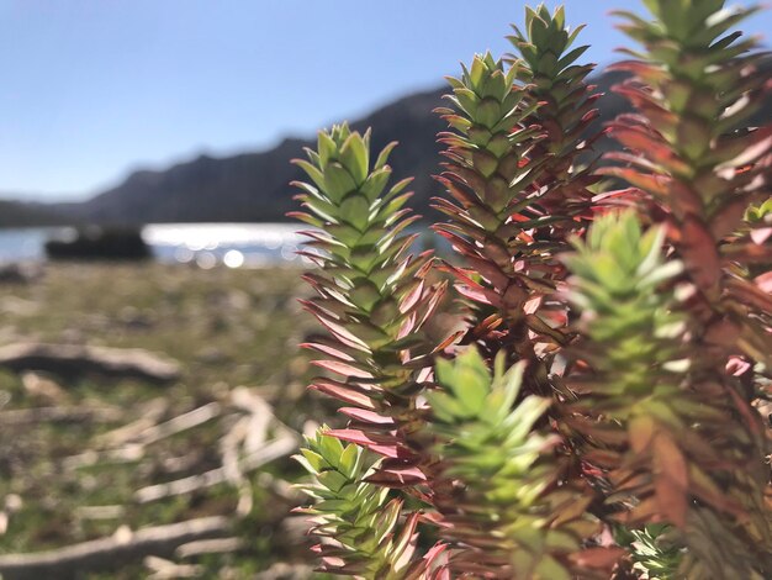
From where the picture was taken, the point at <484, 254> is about 1174 millimetres away.
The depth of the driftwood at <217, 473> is 2560 millimetres.
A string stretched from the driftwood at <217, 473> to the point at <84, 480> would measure 374 millimetres.
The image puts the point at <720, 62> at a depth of 1096 millimetres.
